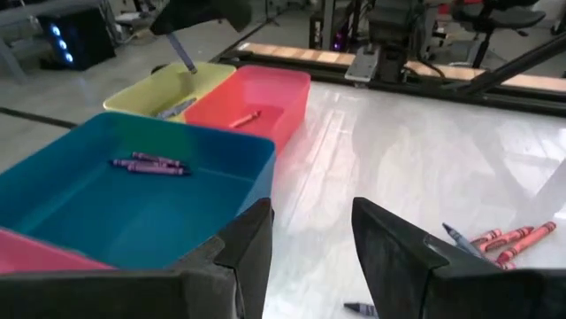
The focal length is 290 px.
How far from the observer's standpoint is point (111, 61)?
103.79 inches

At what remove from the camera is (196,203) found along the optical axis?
1.173 ft

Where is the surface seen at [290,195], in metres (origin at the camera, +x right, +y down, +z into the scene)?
(0.006, 0.042, 0.367)

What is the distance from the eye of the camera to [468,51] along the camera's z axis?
2.565 m

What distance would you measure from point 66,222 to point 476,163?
531 mm

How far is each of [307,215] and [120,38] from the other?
10.880 feet

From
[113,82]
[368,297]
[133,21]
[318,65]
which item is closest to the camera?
[368,297]

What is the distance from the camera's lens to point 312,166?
0.411 m

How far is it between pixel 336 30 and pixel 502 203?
1.935m

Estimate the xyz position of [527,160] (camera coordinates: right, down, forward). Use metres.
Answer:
(0.344, -0.002, 0.403)

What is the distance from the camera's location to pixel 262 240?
8.4cm

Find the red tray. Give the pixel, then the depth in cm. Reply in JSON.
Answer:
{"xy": [264, 93], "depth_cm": 50.0}

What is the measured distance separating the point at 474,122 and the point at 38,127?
237.9 cm

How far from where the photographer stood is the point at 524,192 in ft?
1.170

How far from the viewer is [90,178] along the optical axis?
0.375 m

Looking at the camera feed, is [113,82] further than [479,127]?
Yes

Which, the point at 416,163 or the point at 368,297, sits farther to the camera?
the point at 416,163

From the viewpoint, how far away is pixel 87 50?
251.3cm
